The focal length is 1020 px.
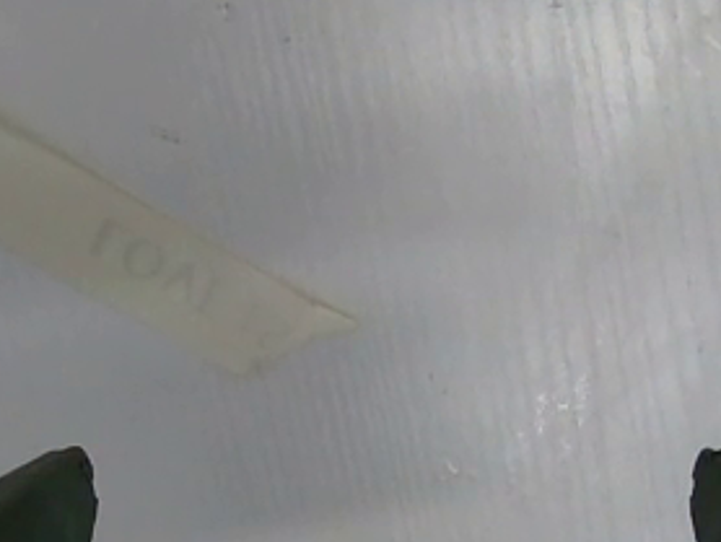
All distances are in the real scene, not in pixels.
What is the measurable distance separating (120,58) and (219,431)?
0.089 metres

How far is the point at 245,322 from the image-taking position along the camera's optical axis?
0.794ft

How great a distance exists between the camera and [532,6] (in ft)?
0.741

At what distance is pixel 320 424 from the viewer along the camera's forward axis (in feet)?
0.813

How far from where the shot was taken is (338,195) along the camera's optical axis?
0.235 meters

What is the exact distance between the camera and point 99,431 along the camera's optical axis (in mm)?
248

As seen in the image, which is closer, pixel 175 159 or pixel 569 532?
pixel 175 159

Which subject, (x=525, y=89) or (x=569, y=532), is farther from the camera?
(x=569, y=532)

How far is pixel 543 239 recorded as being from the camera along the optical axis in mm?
238

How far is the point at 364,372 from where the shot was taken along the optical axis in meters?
0.245

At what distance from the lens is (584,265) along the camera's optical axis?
0.784ft

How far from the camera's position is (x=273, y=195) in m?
0.235

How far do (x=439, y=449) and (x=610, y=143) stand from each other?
0.275ft

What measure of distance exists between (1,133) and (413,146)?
9.2 centimetres

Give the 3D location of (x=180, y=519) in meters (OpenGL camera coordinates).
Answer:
(-0.045, -0.063, -0.253)

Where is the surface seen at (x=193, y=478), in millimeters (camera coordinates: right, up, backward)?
(-41, -52, -251)

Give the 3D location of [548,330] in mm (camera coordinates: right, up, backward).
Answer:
(45, -14, -243)

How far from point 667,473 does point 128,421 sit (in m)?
0.135

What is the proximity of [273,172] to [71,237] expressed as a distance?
0.161ft

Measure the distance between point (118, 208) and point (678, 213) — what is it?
0.129 meters
